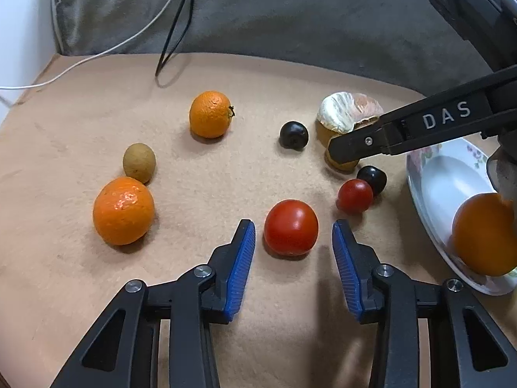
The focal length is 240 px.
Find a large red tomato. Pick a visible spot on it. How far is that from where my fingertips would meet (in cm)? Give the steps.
Where the fingertips would meet: pixel (294, 226), depth ~ 13.1 cm
Large red tomato: pixel (291, 227), depth ~ 12.4 cm
Forward = object depth - fingertip depth = 12.4 - 13.1 = -0.7 cm
Right of the fingertips ~ -0.1 cm
Down from the fingertips ~ -0.1 cm
Total distance = sqrt(forward**2 + right**2 + down**2) = sqrt((-0.7)**2 + (-0.1)**2 + (-0.1)**2) = 0.7 cm
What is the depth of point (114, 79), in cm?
19.8
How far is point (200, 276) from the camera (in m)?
0.075
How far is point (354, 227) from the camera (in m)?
0.161
